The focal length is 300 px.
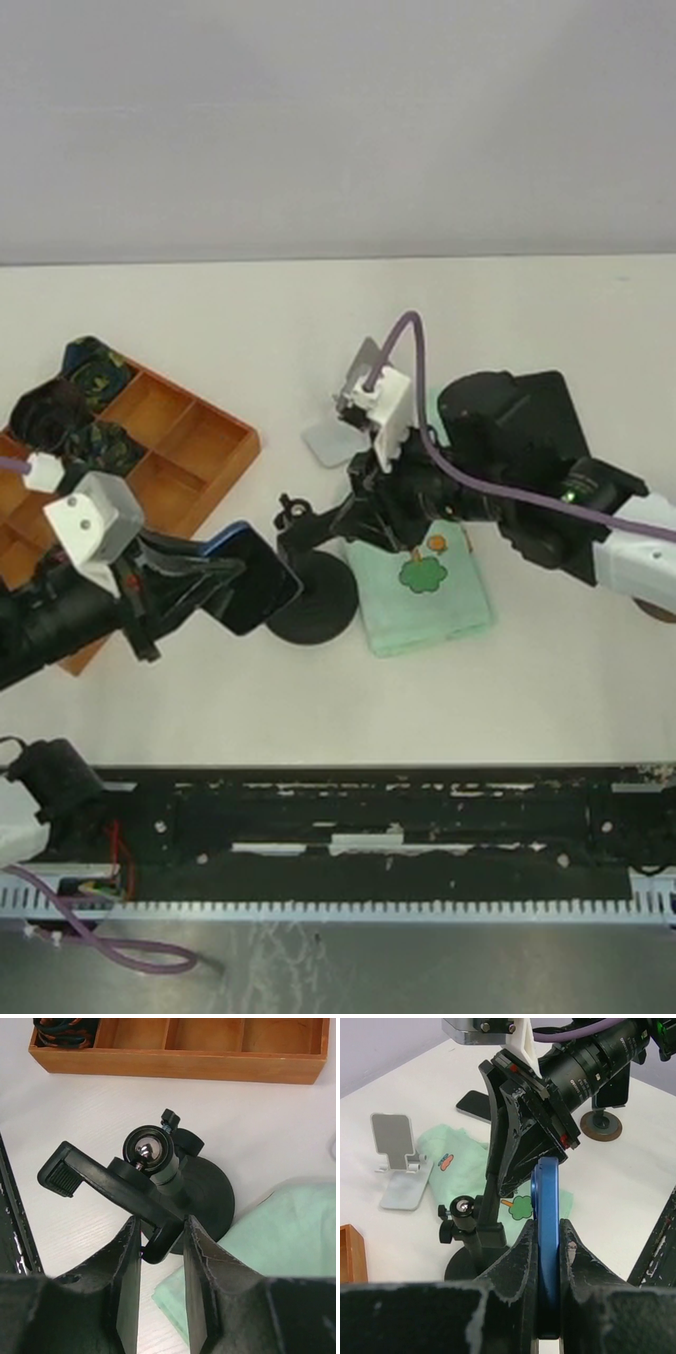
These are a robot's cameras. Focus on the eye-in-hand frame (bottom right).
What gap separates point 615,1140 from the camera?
24.62 inches

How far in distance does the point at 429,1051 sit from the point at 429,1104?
21.5cm

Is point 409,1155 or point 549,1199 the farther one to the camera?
point 409,1155

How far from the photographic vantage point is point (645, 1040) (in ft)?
0.85

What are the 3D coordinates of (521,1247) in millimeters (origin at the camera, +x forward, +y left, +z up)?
(104, -5, -21)

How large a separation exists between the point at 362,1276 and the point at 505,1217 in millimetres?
222

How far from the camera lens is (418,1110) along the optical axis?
27.30 inches

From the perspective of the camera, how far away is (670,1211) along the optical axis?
0.52 m

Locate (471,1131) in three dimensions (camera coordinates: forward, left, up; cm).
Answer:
(65.3, 7.4, 11.3)

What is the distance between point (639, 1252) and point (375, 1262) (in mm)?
421

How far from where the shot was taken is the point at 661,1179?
564 millimetres

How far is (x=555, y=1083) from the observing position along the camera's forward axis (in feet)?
0.83

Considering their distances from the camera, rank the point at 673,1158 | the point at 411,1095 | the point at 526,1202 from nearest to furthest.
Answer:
the point at 526,1202, the point at 673,1158, the point at 411,1095

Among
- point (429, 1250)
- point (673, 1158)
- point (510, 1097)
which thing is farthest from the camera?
point (673, 1158)

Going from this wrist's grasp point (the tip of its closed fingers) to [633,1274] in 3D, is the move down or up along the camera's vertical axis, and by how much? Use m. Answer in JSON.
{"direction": "down", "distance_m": 0.122}

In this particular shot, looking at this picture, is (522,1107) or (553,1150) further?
(553,1150)

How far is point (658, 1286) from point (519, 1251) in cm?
43.5

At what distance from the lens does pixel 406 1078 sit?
763 millimetres

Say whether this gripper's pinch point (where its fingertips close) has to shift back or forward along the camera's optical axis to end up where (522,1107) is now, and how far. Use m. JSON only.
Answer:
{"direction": "forward", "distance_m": 0.094}

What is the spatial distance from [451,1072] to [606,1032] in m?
0.59

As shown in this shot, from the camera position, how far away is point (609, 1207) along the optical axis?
20.87 inches

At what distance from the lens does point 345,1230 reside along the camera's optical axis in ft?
1.56

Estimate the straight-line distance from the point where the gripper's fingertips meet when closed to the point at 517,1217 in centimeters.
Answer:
37.0

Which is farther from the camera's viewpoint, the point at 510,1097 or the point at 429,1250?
the point at 429,1250

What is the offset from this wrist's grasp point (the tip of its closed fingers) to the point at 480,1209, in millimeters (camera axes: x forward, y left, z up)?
(151, 46, -3)

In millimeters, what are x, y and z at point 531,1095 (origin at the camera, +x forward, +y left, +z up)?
(235, -19, 70)

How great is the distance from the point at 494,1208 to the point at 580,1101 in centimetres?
13.0
